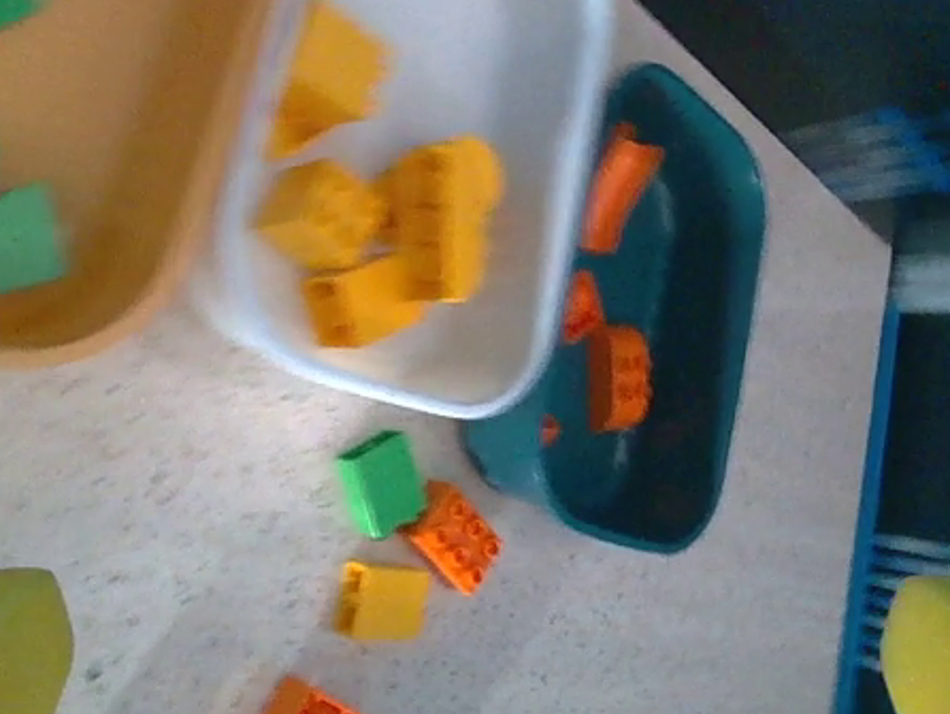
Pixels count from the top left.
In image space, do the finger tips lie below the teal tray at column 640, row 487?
yes
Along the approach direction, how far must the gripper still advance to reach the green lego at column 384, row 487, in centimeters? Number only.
22.8
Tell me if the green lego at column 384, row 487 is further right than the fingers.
no
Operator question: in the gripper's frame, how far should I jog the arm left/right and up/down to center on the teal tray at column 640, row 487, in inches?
right 3.9, down 9.6
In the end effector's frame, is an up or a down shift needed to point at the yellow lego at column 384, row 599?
down
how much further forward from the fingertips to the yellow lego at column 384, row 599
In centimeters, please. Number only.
20.5
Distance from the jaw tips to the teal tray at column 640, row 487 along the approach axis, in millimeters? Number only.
324
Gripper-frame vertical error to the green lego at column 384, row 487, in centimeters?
down 16.8
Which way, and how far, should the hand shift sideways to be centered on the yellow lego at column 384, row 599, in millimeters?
left 40
